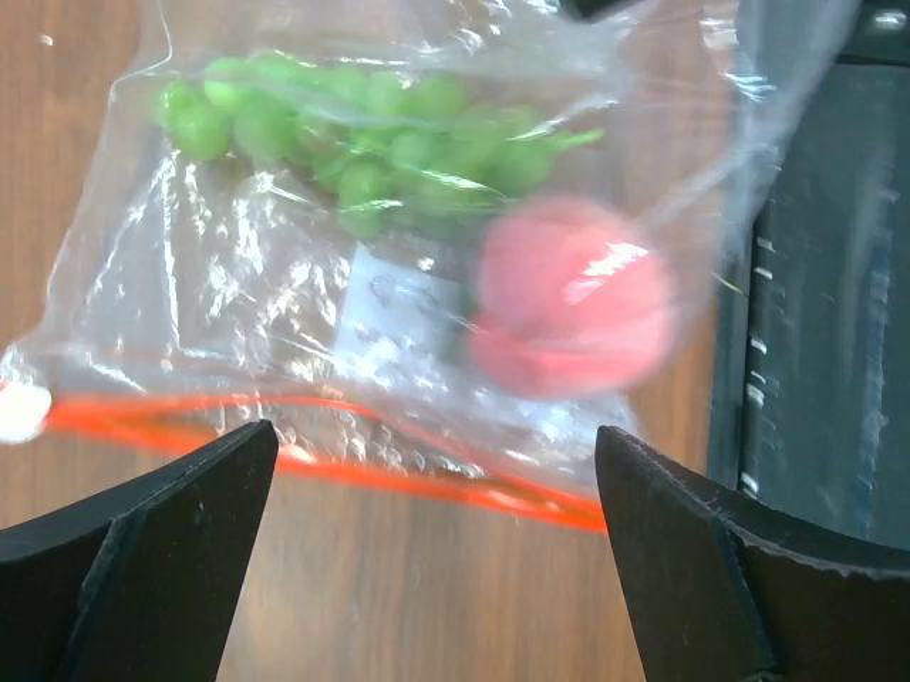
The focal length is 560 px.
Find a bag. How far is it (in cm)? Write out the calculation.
Location: (408, 233)
Edge pixels: (92, 168), (719, 264)
Span in the image = √((719 - 92)² + (264 - 168)²) = 634 px
True span ≈ 26.4 cm
Distance from the camera = focal length × true span / span in the image = 560 × 26.4 / 634 = 23.3 cm
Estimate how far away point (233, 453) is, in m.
0.12
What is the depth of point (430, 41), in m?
0.23
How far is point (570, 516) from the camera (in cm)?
24.5
